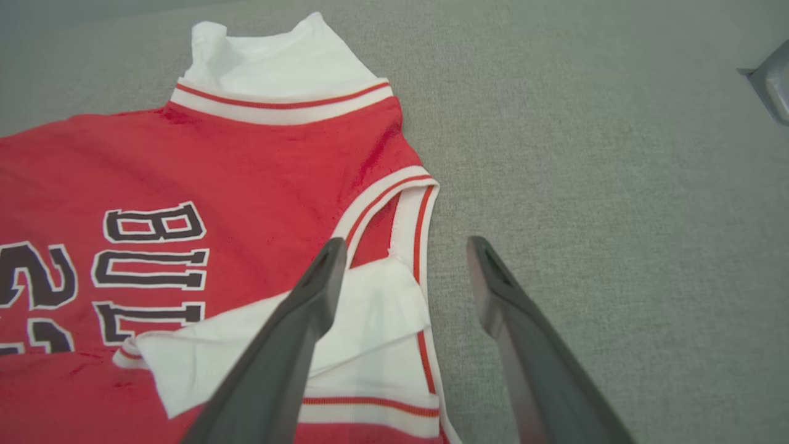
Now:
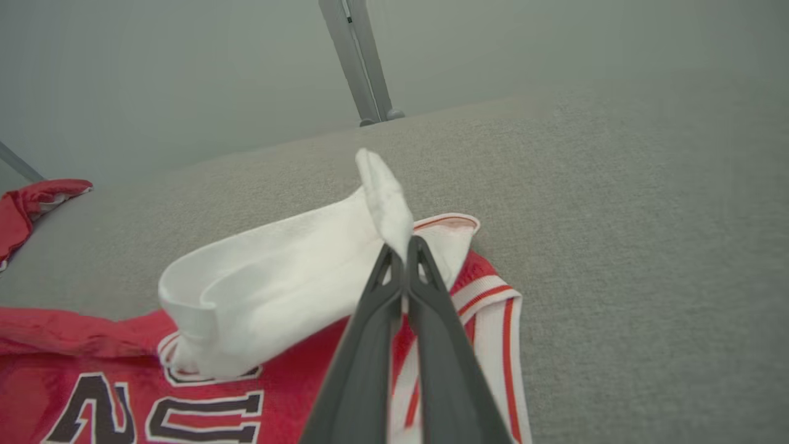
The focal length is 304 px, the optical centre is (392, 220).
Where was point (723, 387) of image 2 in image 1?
[567, 251]
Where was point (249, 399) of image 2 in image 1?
[194, 254]
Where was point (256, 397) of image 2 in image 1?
[202, 253]
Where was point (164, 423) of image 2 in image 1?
[108, 271]
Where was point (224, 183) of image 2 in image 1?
[138, 45]
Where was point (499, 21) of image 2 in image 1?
out of view
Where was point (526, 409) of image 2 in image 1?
[426, 260]
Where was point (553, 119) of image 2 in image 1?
[498, 20]
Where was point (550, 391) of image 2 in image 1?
[445, 248]
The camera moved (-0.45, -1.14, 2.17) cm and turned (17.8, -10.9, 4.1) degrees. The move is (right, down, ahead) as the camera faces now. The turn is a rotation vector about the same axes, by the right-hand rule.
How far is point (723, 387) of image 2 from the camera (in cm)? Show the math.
In image 1: (567, 251)
Lens distortion: too large to triangulate
Depth by eye ≈ 11.8 cm
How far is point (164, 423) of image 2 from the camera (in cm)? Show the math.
In image 1: (108, 271)
Lens distortion: too large to triangulate
Depth by eye ≈ 14.6 cm
